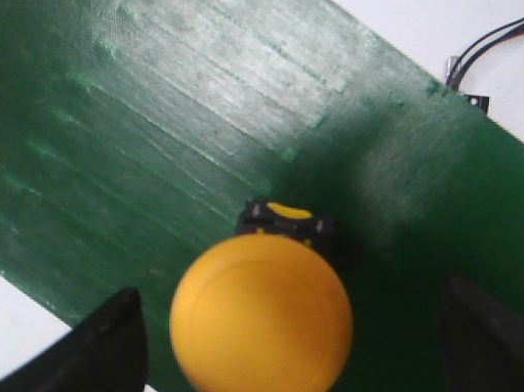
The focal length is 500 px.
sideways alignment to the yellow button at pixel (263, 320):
Left: 0.3 in
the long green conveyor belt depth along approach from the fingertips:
3.1 in
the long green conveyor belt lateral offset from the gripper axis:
Left: 2.0 in
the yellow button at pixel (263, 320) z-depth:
4.2 in
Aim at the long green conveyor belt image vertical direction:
Up
